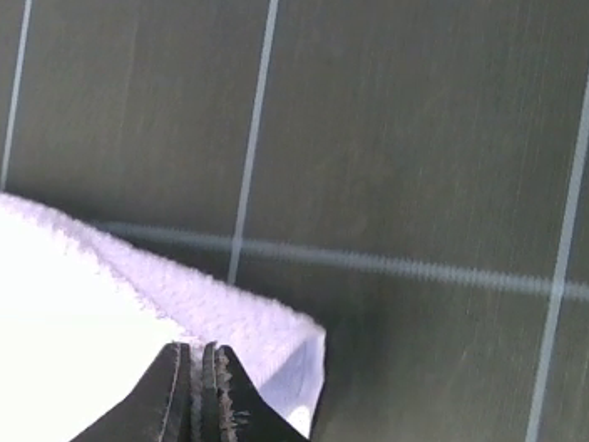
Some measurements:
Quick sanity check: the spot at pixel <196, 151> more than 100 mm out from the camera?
Yep

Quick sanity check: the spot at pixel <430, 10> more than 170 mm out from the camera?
Yep

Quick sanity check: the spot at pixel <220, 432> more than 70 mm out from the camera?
Yep

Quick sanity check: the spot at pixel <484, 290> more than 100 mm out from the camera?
Yep

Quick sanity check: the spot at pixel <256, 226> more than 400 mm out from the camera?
Nope

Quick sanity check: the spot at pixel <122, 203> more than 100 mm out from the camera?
Yep

